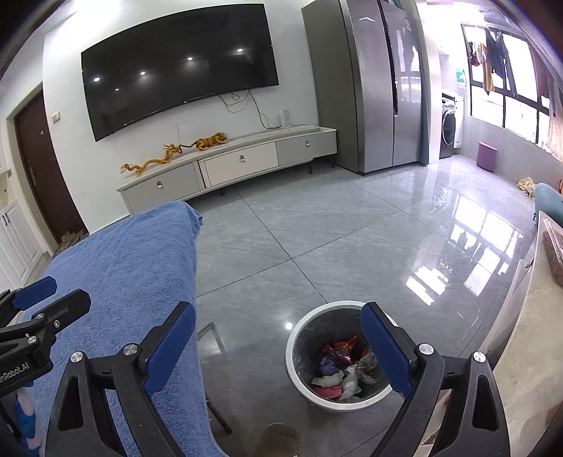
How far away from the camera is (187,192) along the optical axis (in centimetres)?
144.8

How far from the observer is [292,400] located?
1.668ft

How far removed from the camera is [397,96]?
1.32 metres

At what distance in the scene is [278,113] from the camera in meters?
1.66

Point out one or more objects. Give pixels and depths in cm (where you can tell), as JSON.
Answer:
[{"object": "grey fridge", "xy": [380, 84], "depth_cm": 121.6}, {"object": "low TV cabinet", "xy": [229, 165], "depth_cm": 148.4}, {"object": "wall TV", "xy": [179, 67]}, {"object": "light counter", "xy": [528, 338]}]

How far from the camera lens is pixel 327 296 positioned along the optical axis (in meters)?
0.81

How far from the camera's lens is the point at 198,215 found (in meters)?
0.57

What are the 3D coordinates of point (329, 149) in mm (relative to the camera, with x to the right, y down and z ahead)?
(455, -840, 1747)

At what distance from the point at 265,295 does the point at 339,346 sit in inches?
15.84

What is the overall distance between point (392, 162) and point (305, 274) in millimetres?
1506

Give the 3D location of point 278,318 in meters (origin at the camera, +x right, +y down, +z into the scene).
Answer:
(0.002, 0.266, 0.753)

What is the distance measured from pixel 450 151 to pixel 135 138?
362.7 cm

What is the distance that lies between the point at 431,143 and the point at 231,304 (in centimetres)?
243.3

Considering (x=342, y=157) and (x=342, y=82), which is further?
(x=342, y=157)

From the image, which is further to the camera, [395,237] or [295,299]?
[395,237]

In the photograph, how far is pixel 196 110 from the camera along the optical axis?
1372 millimetres

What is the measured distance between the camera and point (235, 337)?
70.7 cm

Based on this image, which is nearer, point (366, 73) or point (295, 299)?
point (295, 299)
